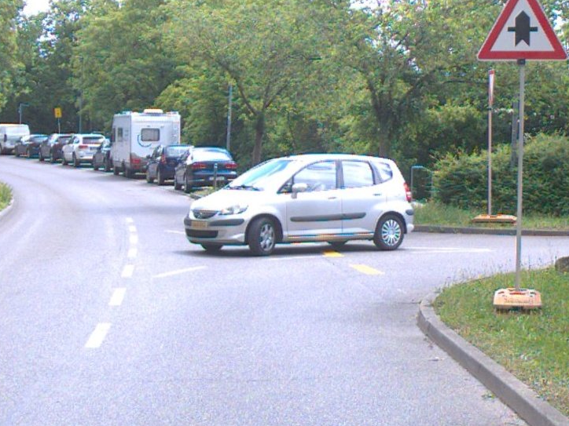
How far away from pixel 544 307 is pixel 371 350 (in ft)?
6.01

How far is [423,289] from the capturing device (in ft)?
47.5

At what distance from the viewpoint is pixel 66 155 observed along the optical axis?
71790 mm

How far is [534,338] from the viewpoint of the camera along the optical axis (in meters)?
9.62

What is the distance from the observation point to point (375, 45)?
25.6 m

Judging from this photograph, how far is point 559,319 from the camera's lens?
419 inches

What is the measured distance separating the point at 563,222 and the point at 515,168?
548 cm

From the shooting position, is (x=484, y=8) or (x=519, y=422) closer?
(x=519, y=422)

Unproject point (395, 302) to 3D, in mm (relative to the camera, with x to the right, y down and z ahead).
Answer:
(1157, 884, 13200)

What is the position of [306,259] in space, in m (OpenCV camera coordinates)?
(0.34, 0.65, 18.80)

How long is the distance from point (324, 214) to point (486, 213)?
775 cm

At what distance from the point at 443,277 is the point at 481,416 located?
27.8 ft

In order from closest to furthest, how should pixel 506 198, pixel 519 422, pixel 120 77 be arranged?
pixel 519 422 < pixel 506 198 < pixel 120 77

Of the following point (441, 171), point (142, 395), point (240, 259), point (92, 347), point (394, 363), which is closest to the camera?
point (142, 395)

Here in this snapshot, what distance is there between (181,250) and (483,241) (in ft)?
18.7

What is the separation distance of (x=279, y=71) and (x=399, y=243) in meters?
8.04

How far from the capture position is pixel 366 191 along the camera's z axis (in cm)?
2046

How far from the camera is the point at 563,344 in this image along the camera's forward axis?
9371 millimetres

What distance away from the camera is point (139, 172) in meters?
56.3

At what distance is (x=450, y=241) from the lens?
22693 millimetres

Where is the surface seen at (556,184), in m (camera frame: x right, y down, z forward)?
(6.27, -0.61, 29.12)

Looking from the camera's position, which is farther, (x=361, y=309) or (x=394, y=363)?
(x=361, y=309)

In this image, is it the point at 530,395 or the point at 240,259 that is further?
the point at 240,259
